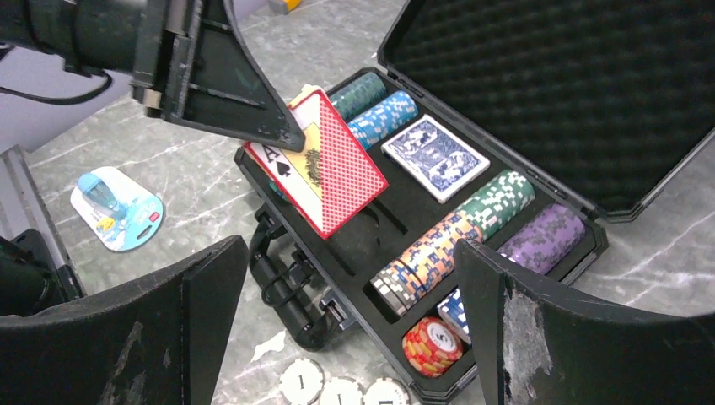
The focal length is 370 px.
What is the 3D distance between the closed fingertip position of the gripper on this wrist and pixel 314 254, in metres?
0.191

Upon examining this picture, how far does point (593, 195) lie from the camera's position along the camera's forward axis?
329 millimetres

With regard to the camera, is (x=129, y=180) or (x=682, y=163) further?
(x=129, y=180)

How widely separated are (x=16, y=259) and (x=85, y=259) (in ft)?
0.215

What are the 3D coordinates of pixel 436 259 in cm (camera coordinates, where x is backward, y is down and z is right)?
(-29.8, 4.8, 5.9)

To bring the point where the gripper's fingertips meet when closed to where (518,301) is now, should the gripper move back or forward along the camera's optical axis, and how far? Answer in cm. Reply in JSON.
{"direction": "back", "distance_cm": 6.1}

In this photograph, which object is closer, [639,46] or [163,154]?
[639,46]

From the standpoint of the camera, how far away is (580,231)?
299 millimetres

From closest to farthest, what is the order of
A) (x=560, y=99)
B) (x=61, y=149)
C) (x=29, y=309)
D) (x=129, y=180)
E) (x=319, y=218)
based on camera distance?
(x=319, y=218), (x=560, y=99), (x=29, y=309), (x=129, y=180), (x=61, y=149)

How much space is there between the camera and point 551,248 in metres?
0.291

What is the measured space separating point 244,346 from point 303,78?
38.0 cm

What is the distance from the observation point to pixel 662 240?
347mm

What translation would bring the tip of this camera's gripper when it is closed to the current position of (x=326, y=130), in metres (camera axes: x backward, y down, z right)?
(-0.112, -0.069, -0.021)

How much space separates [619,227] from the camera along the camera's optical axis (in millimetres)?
359

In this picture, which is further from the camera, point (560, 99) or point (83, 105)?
point (83, 105)

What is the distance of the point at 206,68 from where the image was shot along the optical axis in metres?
0.221

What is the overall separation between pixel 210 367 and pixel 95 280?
402mm

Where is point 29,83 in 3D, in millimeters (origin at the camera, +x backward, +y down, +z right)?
(-528, -170, -488)

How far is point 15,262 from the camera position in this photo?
397 millimetres

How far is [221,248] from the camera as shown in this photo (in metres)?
0.127

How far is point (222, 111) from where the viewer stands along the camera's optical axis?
22.9cm

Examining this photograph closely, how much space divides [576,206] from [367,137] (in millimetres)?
210

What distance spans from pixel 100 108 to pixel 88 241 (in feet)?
0.863

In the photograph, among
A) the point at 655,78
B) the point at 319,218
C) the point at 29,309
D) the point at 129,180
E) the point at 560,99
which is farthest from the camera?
the point at 129,180

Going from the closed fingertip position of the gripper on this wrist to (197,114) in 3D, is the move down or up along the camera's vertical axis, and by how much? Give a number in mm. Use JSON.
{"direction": "up", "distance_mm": 72}

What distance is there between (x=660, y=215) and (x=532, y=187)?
150 mm

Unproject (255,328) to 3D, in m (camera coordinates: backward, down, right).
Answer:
(-0.361, 0.126, -0.108)
